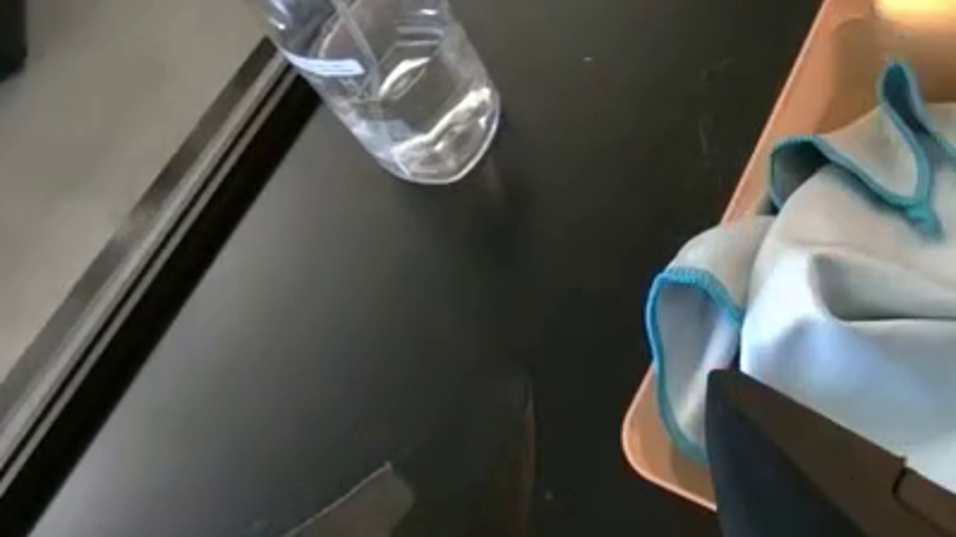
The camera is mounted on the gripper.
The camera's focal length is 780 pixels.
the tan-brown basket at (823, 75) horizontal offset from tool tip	122 mm right
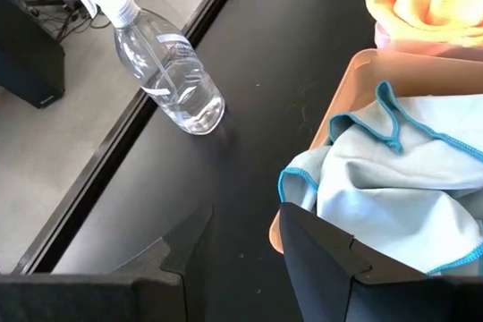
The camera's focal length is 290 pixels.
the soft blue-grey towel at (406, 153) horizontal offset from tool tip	167 mm right
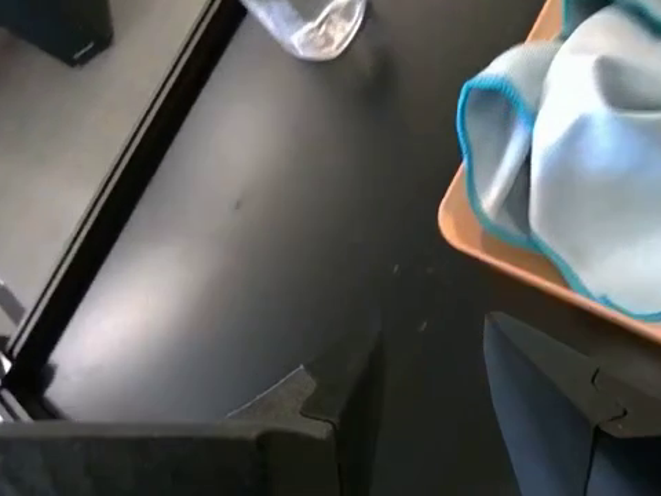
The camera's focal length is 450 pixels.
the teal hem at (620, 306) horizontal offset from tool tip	82 mm right
